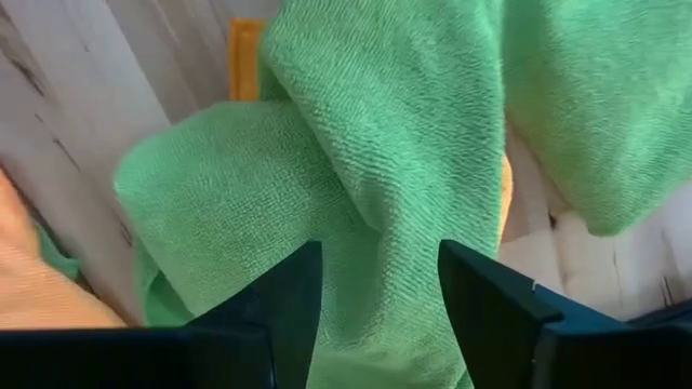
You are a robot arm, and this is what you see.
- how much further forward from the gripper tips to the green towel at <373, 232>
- Counting only the direction the gripper points, the green towel at <373, 232> is ahead of the jaw tips by 1.1 inches.
